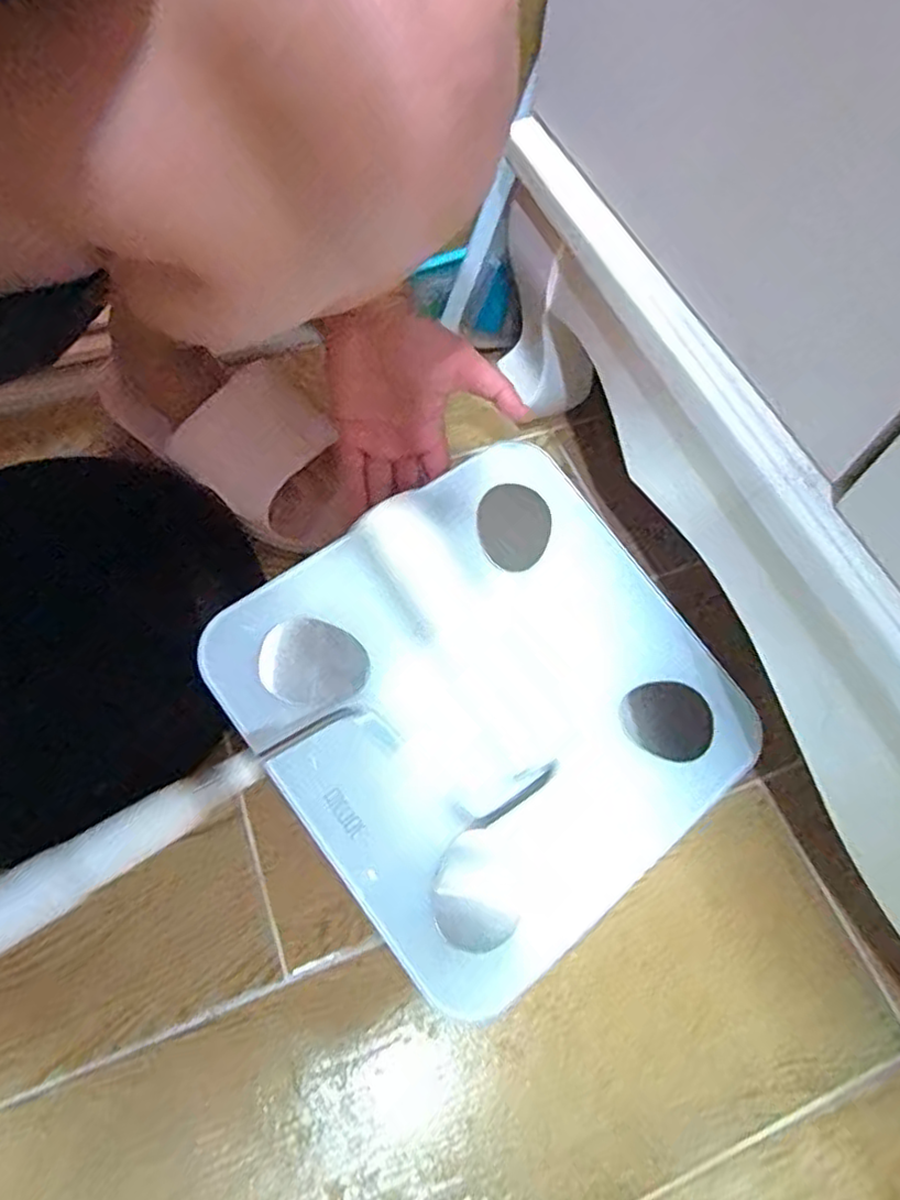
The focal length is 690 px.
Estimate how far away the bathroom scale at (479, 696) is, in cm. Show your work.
Edge pixels: (351, 528), (624, 896)
Real size: about 26.0 cm
Size in the image = sqrt((624 - 351)^2 + (896 - 528)^2) = 458 px
Depth = focal length * real size / size in the image = 690 * 26.0 / 458 = 39.2 cm
